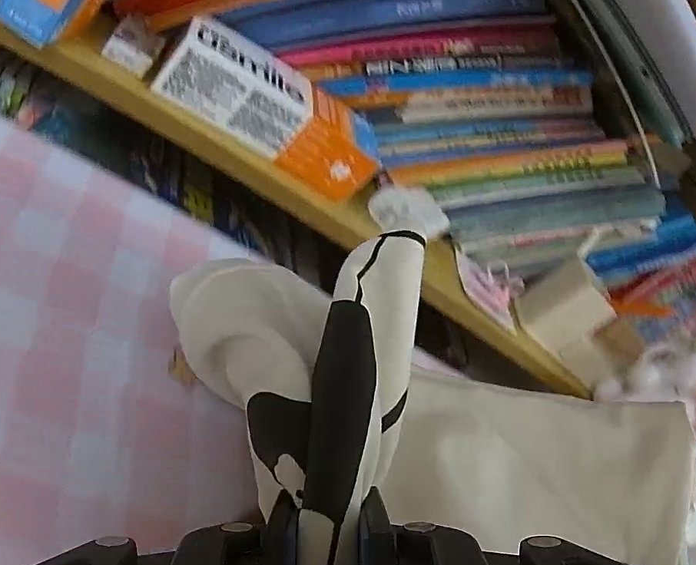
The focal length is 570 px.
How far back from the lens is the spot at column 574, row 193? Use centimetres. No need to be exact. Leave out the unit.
44
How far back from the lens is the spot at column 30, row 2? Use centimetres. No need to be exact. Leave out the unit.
24
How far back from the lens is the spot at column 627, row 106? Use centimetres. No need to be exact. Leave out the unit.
34
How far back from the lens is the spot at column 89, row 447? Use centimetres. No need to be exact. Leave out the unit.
20
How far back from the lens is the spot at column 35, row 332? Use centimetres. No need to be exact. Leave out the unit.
21
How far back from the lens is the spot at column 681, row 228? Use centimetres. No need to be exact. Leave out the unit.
48
